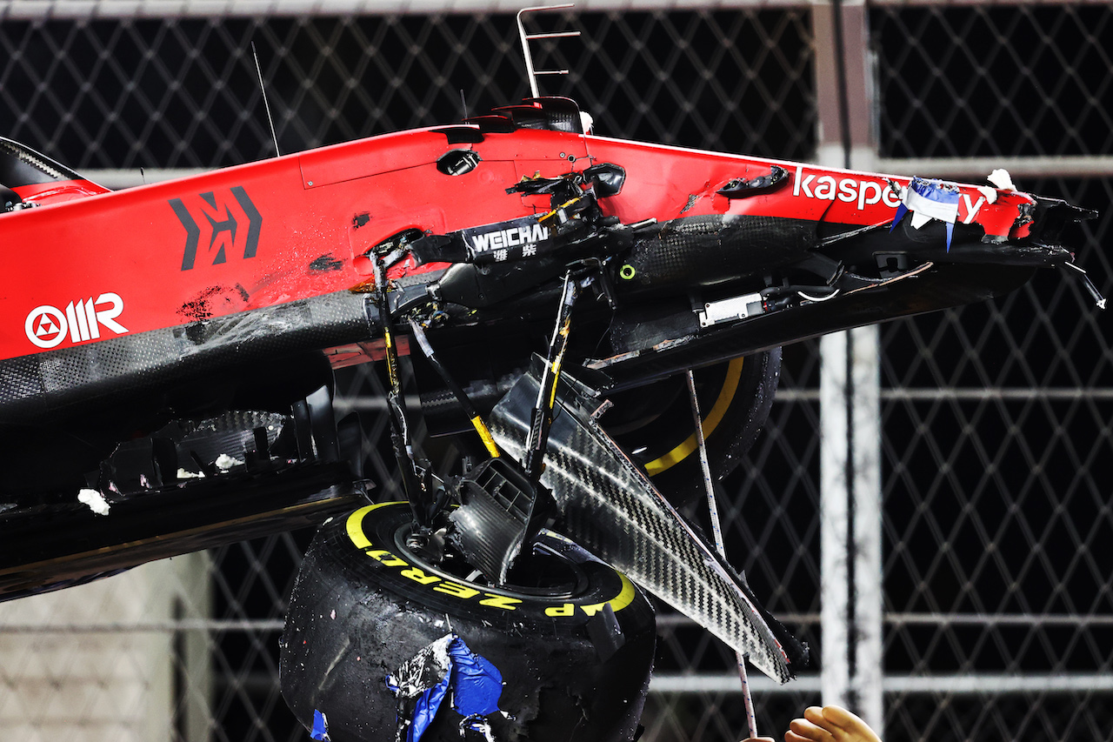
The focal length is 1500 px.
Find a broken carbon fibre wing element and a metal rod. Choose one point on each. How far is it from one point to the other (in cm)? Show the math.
Broken carbon fibre wing element: at (640, 527), depth ≈ 277.4 cm
Metal rod: at (719, 543), depth ≈ 303.1 cm
Offset in the image plane ≈ 18.3 cm
Depth offset = 303.1 - 277.4 = 25.7 cm
Total distance = sqrt(offset in the image plane^2 + depth offset^2) = sqrt(18.3^2 + 25.7^2) = 31.5 cm
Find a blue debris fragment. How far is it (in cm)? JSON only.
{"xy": [473, 681], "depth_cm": 257.3}
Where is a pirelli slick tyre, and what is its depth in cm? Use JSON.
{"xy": [513, 626], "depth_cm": 259.2}
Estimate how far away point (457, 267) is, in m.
2.748
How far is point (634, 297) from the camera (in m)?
2.818
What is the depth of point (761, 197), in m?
2.785
